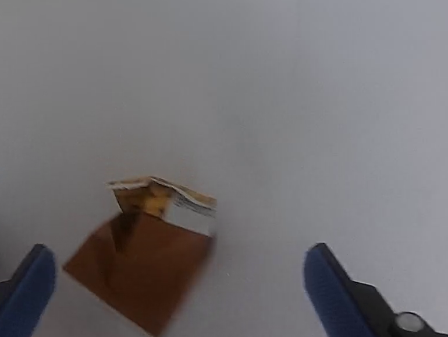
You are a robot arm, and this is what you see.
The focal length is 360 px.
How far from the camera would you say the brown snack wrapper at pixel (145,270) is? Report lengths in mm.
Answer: 134 millimetres
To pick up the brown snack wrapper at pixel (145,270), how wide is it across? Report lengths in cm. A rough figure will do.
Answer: 4 centimetres
